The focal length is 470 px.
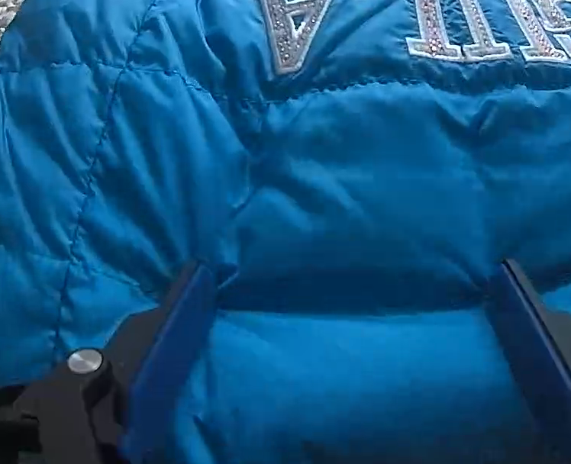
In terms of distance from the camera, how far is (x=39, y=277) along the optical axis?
0.113 m

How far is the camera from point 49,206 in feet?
0.399

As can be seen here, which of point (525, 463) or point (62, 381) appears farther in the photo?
point (525, 463)

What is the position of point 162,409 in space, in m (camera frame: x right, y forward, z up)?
(-0.024, 0.083, -0.034)

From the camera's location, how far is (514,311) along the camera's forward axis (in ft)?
0.305

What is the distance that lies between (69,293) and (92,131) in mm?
50

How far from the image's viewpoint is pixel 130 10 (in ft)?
0.506

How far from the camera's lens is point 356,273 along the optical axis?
0.373 feet

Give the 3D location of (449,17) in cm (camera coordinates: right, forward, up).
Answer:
(5.4, 13.9, 7.2)

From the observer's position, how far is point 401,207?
0.115 metres

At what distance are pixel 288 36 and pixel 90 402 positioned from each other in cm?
12.1

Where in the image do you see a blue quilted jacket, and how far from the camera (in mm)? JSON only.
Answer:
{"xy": [349, 142], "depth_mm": 124}

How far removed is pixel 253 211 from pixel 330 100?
0.039 meters

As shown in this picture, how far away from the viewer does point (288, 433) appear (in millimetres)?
96

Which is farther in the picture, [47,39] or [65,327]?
[47,39]

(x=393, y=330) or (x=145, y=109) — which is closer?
(x=393, y=330)

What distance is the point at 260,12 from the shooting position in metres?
0.150

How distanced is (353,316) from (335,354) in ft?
0.042
